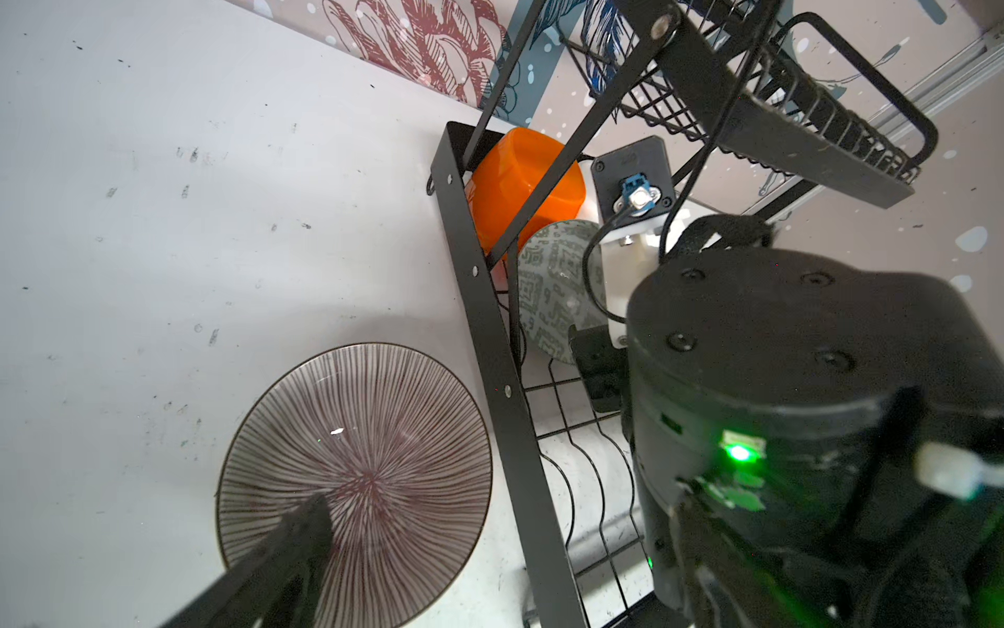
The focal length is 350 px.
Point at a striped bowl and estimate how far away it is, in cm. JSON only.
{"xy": [353, 478], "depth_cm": 19.5}
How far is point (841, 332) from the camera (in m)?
0.08
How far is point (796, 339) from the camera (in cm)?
8.1
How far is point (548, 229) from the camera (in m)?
0.31
